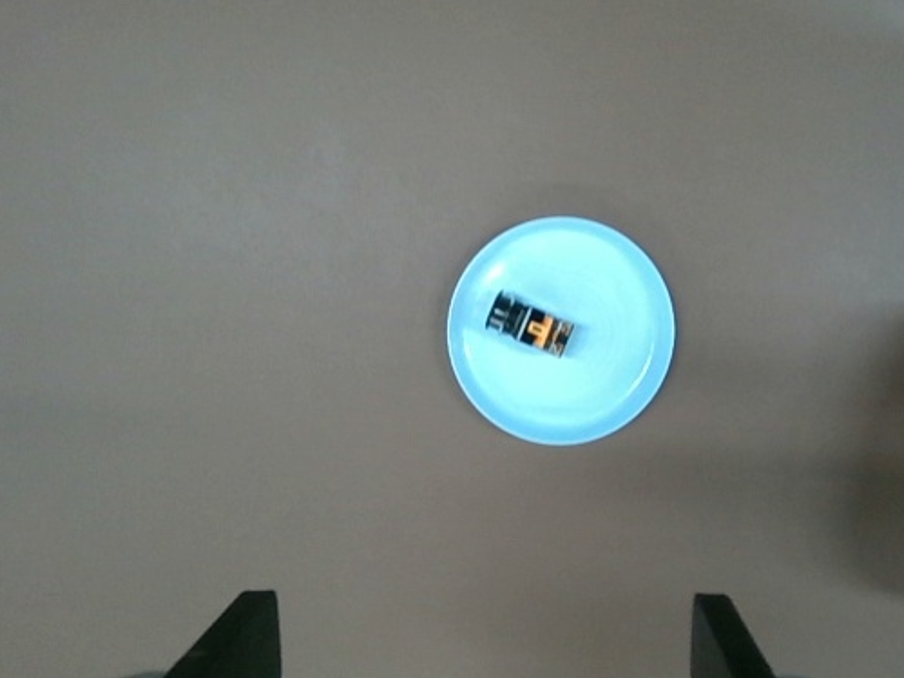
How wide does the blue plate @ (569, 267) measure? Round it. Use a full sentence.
To fit around the blue plate @ (569, 267), the fingers should spread 19 cm.
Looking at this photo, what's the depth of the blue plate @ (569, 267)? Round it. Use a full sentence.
The image puts the blue plate @ (569, 267) at a depth of 58 cm.
